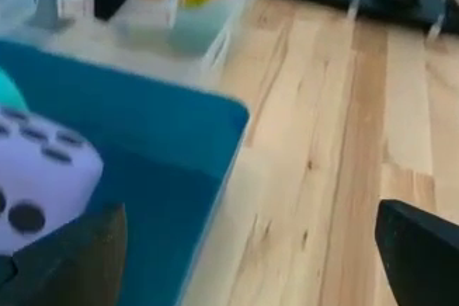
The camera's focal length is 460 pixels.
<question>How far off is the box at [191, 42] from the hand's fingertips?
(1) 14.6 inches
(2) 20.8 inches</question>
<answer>1</answer>
